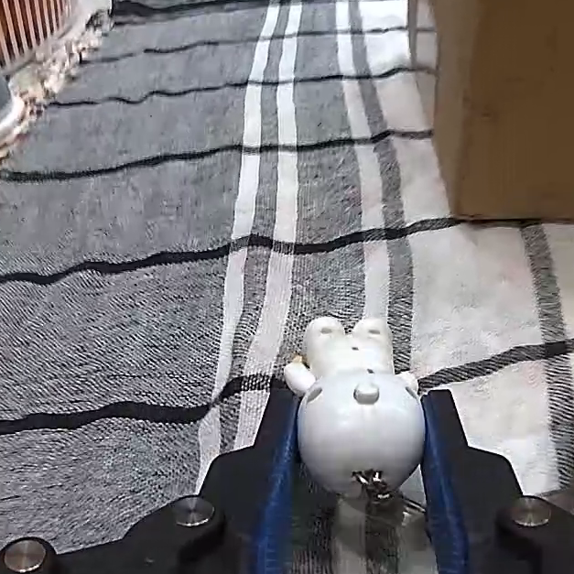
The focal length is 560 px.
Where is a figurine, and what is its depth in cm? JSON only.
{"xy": [359, 416], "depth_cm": 10.1}
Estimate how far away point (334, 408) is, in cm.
10.3
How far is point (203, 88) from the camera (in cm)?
27.1
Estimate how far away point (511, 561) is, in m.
0.069
